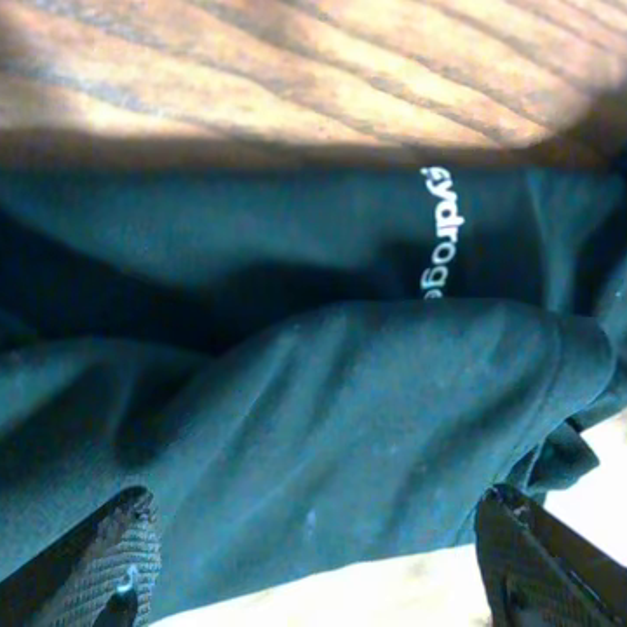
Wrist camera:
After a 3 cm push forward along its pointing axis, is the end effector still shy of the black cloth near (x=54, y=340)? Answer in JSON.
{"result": true}

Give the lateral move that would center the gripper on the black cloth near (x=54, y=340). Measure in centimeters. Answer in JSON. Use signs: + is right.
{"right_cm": -6.5}

